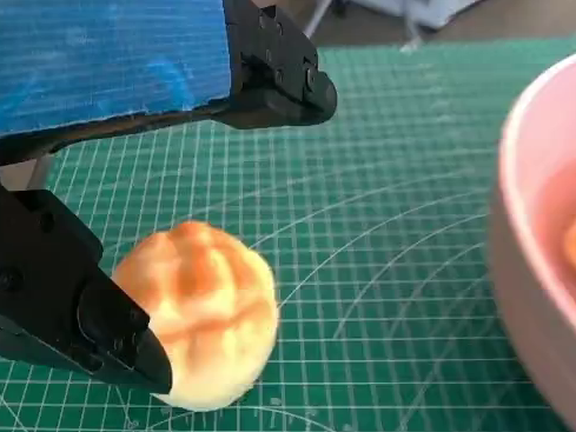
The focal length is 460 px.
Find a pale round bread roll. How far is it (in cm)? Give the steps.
Location: (204, 288)
Endpoints: (175, 229), (238, 397)
Span in the image = √((238 − 175)² + (397 − 229)²) = 179 px
Physical span ≈ 7.5 cm
Depth = focal length × physical span / span in the image = 460 × 7.5 / 179 = 19.3 cm
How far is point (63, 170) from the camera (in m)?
0.305
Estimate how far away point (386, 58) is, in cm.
35.9
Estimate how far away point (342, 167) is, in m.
0.287
